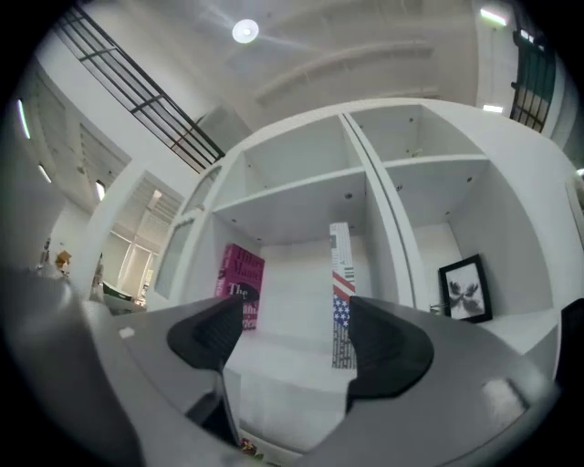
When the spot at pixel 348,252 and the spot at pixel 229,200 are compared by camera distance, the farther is the spot at pixel 229,200.
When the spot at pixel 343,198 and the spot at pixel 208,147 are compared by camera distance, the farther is the spot at pixel 208,147.
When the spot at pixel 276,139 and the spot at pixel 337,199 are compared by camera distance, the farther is the spot at pixel 276,139.
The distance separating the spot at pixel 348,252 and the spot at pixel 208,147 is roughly two thousand nine hundred forty-one millimetres.
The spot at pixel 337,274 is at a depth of two hundred twenty-one millimetres.
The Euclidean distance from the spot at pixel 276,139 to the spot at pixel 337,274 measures four hundred ninety-five millimetres.
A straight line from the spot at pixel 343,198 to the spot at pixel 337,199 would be thirteen millimetres long.
